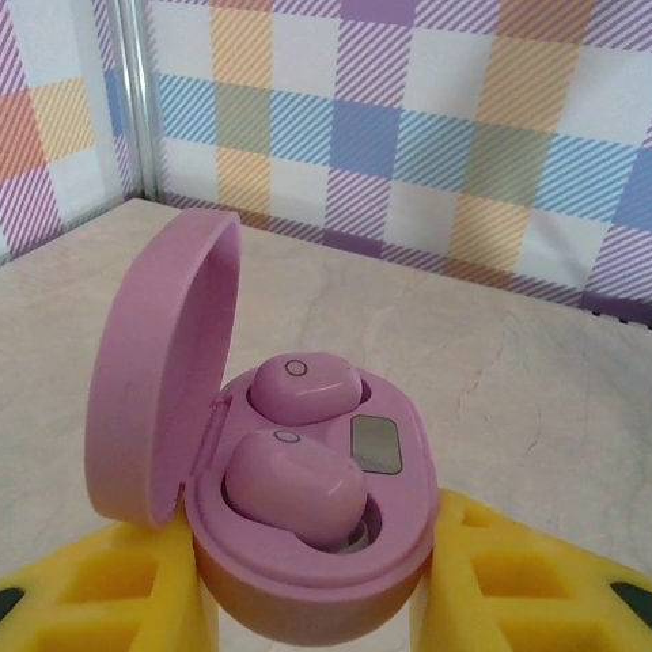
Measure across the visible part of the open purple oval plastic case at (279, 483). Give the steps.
Real size ≈ 5.4 cm
Edge pixels: (112, 304), (397, 609)
Apparent size = √((397 - 112)² + (609 - 304)²) = 417 px
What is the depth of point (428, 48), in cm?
59.7
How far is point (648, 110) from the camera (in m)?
0.543
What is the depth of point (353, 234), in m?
0.754
